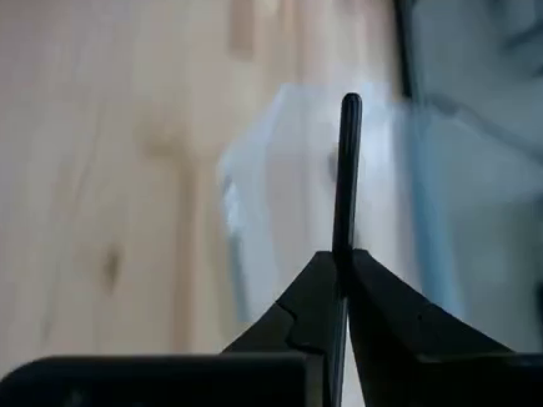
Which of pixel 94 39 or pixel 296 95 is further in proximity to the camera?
pixel 296 95

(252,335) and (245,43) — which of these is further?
(245,43)

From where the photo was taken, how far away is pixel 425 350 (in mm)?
58

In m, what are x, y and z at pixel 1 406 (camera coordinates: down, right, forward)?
(0.018, -0.023, 0.038)

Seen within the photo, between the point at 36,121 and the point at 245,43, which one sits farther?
the point at 245,43

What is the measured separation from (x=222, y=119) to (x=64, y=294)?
15.1 centimetres

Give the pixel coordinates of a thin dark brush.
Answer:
(347,170)

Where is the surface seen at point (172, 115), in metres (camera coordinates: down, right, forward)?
(-0.058, -0.064, 0.277)

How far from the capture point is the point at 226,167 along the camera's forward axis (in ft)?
0.954

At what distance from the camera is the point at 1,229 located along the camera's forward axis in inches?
8.39

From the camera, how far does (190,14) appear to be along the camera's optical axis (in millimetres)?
303

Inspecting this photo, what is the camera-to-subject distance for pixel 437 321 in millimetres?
66

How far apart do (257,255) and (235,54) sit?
155 mm

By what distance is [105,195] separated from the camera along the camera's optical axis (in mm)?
243

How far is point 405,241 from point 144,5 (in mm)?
289

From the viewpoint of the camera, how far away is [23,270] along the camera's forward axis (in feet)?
0.703

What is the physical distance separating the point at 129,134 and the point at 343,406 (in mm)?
244

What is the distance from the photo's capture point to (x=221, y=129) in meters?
0.296
